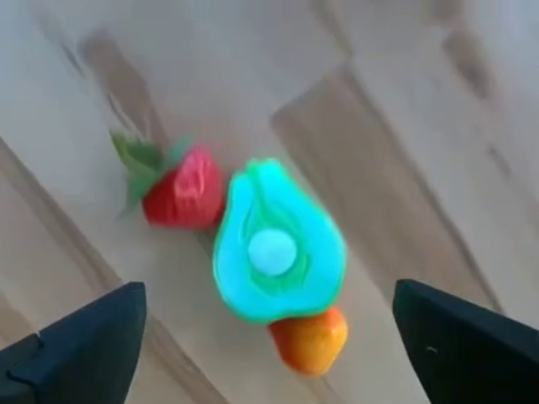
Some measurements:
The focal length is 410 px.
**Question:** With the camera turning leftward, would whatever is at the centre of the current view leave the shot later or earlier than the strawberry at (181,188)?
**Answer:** earlier

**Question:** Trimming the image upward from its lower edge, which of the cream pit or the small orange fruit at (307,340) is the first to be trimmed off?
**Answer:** the small orange fruit

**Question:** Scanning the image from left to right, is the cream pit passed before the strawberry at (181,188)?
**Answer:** no

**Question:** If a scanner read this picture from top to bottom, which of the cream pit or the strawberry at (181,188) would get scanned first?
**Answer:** the strawberry

